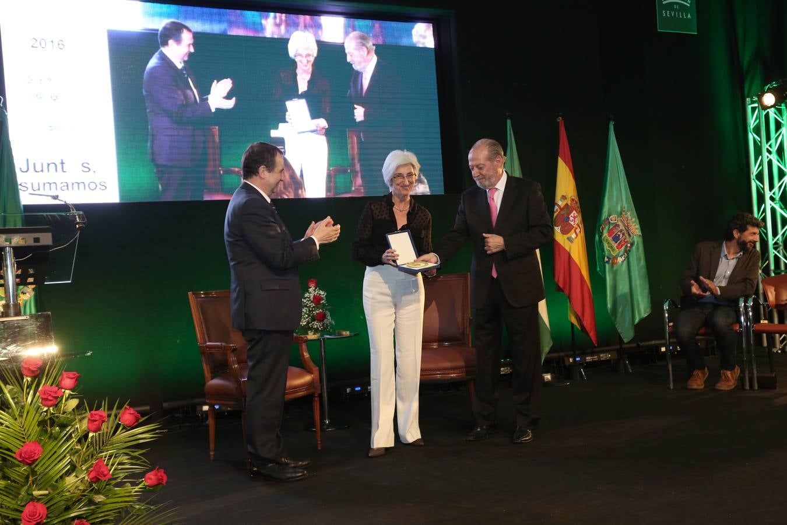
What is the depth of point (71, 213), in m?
3.66
